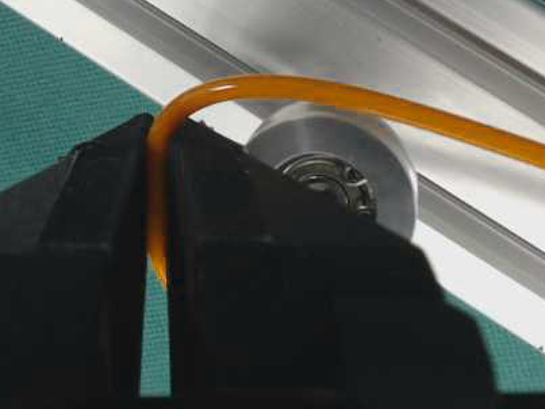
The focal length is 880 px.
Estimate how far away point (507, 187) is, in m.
0.195
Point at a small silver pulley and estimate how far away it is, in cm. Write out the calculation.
Position in the image: (346, 157)
Opposite edges: (266, 119), (415, 189)
Size in pixels = sqrt((415 - 266)**2 + (189 - 119)**2) = 165 px
Physical size ~ 3.1 cm
Distance from the camera = focal length * physical size / size in pixels = 880 * 3.1 / 165 = 16.5 cm
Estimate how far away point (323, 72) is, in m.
0.202
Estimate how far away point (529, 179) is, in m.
0.193
